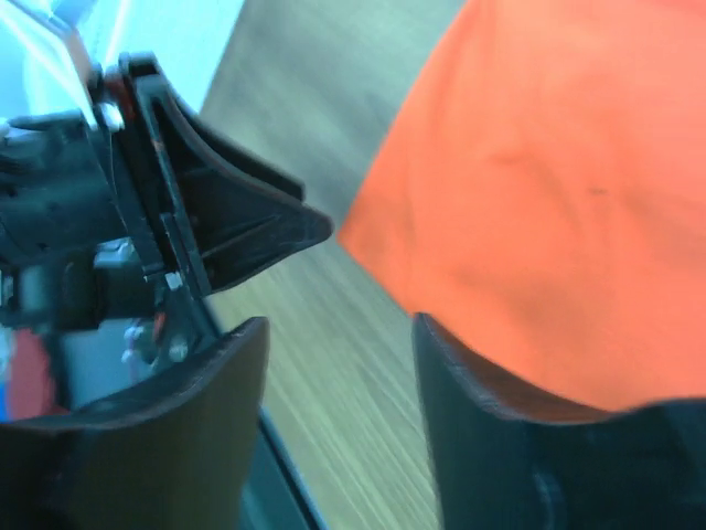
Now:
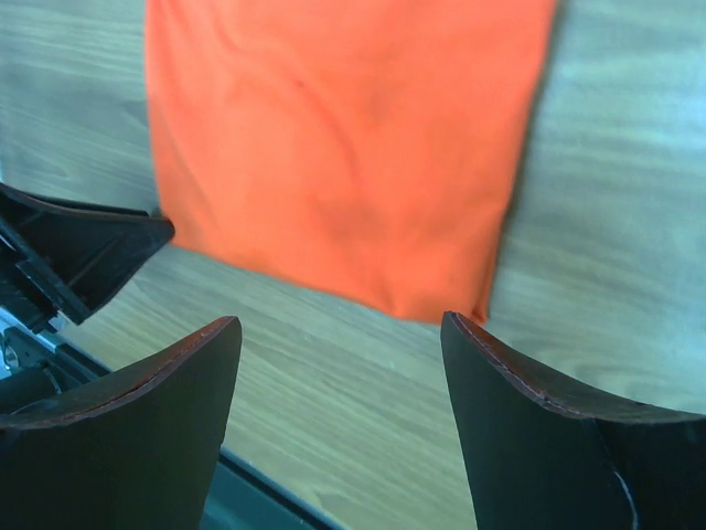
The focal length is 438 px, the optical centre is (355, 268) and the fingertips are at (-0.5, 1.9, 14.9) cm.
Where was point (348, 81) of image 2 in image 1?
[654, 217]
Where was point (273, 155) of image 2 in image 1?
[515, 236]
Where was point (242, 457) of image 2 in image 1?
[296, 465]
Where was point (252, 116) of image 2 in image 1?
[515, 188]
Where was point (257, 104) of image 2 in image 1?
[529, 180]
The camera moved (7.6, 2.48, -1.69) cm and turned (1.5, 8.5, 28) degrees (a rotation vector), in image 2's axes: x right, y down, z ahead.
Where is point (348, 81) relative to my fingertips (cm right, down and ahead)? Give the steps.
Same point in image 1: (654, 217)
Lens distortion: small
With the camera's turn undone = (654, 217) rotated by (-1.5, -8.5, -28) degrees = (518, 123)
Disparity in x = 518 − 348 = 170 px
Pixels from centre = 518 − 355 = 163 px
Depth = (focal length × move right − pixels from centre × move ahead) ÷ disparity = (438 × 7.6 − 163 × (-1.69)) ÷ 170 = (3328.8 − (-275.47)) ÷ 170 = 3604.27 ÷ 170 = 21.2 cm
Right of the camera = (x − centre x) × depth ÷ focal length = (348 − 355) × 21.2 ÷ 438 = -0.3 cm
Down from the camera = (y − centre y) × depth ÷ focal length = (81 − 268) × 21.2 ÷ 438 = -9.1 cm
Offset = (right, down, depth) − fingertips = (-0.3, -9.1, 21.2) − (-0.5, 1.9, 14.9) = (0.2, -11.0, 6.3) cm
Would closing now pinch that exact spot? no
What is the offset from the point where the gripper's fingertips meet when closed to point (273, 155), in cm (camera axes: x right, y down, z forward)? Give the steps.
Same point in image 1: (515, 236)
Lens distortion: small
With the camera's turn undone = (515, 236) rotated by (-1.5, -8.5, -28) degrees = (417, 195)
Disparity in x = 417 − 273 = 144 px
Pixels from centre = 417 − 355 = 62 px
Depth = (focal length × move right − pixels from centre × move ahead) ÷ disparity = (438 × 7.6 − 62 × (-1.69)) ÷ 144 = (3328.8 − (-104.78)) ÷ 144 = 3433.58 ÷ 144 = 23.8 cm
Right of the camera = (x − centre x) × depth ÷ focal length = (273 − 355) × 23.8 ÷ 438 = -4.5 cm
Down from the camera = (y − centre y) × depth ÷ focal length = (155 − 268) × 23.8 ÷ 438 = -6.1 cm
Offset = (right, down, depth) − fingertips = (-4.5, -6.1, 23.8) − (-0.5, 1.9, 14.9) = (-4.0, -8.0, 8.9) cm
Would closing now pinch that exact spot? no
